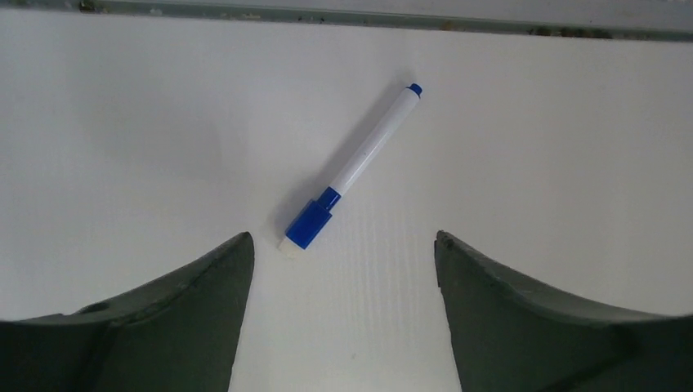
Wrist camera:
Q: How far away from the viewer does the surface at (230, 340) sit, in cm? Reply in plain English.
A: In this image, the depth of the surface at (230, 340) is roughly 11.5 cm.
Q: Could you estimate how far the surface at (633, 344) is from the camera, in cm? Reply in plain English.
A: The surface at (633, 344) lies at roughly 4.8 cm from the camera.
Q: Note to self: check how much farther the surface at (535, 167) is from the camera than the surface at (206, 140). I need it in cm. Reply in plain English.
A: Subtracting the depth of the surface at (206, 140) from that of the surface at (535, 167) gives 3.7 cm.
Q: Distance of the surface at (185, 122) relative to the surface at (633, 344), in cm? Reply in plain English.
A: The distance separating the surface at (633, 344) and the surface at (185, 122) is roughly 17.3 cm.
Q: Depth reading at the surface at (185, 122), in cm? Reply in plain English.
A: Looking through the camera, the surface at (185, 122) is about 16.4 cm away.
